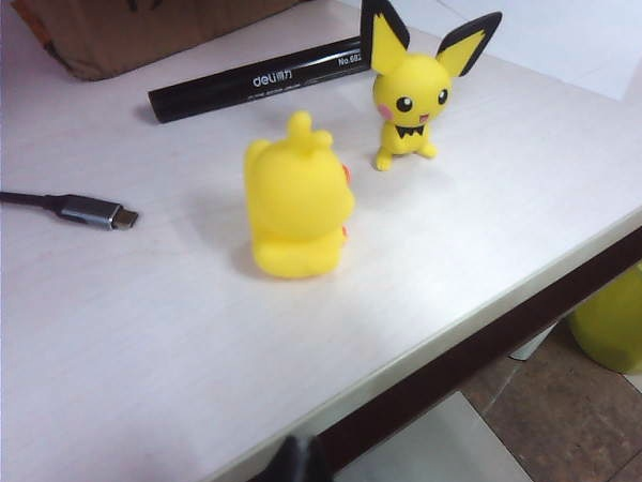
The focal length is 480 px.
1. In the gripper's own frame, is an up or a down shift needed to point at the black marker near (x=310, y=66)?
up
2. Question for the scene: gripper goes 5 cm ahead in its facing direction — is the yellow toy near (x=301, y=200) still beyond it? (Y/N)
Y
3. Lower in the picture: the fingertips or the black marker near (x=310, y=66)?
the fingertips
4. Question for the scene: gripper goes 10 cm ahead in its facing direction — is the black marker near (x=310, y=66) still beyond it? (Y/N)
Y
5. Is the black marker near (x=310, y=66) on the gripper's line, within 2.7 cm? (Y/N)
N
